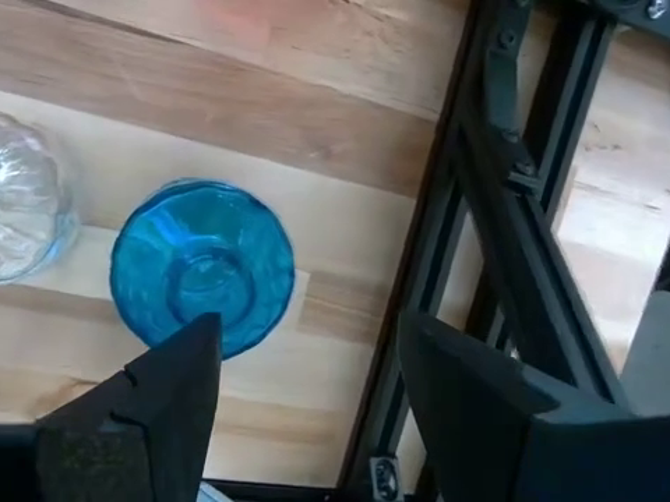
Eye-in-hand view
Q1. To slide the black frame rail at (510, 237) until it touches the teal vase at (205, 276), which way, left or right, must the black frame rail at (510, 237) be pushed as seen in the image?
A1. Left

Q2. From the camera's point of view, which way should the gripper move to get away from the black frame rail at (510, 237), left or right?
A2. Left

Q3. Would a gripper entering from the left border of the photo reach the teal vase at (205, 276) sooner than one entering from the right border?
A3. Yes

